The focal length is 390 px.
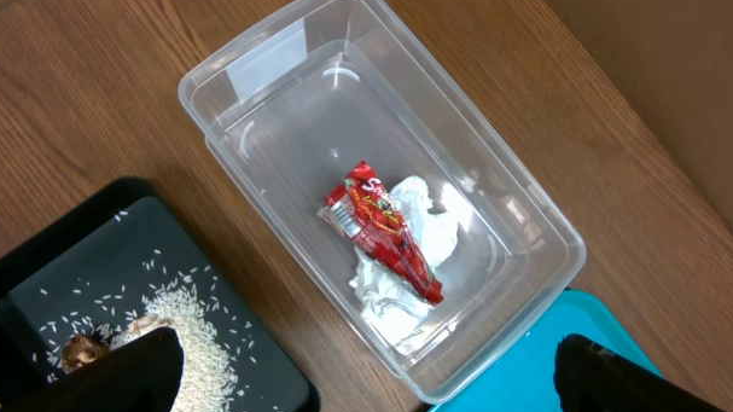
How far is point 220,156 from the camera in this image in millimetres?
300

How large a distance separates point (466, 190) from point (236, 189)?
238 mm

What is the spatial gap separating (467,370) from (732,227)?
412 mm

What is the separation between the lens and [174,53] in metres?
0.410

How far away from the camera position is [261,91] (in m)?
0.386

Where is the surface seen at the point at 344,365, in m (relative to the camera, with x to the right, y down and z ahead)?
(-0.021, 0.155, 0.378)

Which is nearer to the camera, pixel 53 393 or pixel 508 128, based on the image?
pixel 53 393

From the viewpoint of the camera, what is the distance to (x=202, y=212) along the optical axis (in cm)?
38.5

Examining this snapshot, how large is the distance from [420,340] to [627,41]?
1.327 feet

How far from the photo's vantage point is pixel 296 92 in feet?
1.358

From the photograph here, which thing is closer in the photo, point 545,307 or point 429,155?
point 545,307

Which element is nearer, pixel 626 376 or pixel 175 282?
pixel 626 376

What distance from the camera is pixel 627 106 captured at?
0.474 meters

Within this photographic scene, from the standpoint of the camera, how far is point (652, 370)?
41.6 centimetres

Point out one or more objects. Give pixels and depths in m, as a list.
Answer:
- flat black rectangular tray [67,265]: 0.357 m

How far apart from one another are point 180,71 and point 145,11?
77 mm

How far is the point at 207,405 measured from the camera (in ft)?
1.152

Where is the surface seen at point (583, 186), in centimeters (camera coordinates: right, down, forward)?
(25.2, -2.2, 44.8)
